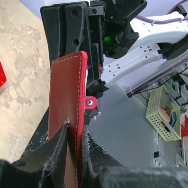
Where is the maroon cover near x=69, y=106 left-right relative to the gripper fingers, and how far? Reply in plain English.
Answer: Roughly 4 millimetres to the left.
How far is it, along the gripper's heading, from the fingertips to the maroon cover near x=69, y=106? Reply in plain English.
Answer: Roughly 12 millimetres ahead of the tips.
